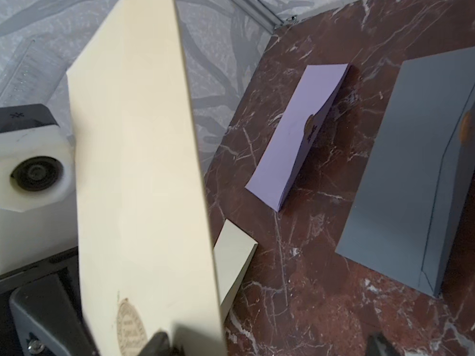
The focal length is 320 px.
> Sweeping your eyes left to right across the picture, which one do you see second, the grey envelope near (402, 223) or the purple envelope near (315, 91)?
The grey envelope.
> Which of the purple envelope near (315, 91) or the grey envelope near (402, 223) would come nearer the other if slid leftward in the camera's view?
The grey envelope.
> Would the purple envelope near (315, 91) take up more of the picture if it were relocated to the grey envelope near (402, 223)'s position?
Yes.
